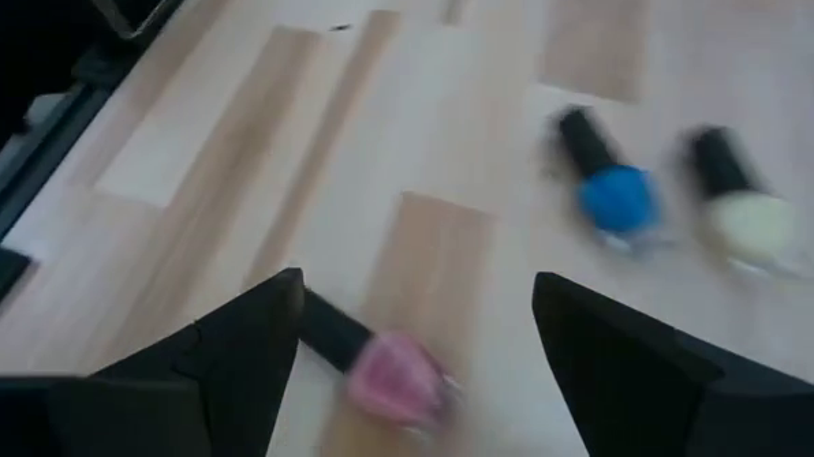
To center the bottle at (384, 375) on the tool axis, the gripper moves 9 millimetres left and 41 millimetres down.
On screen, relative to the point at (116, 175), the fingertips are lower.
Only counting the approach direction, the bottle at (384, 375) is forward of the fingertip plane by 17 millimetres.
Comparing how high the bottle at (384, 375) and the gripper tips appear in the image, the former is lower.
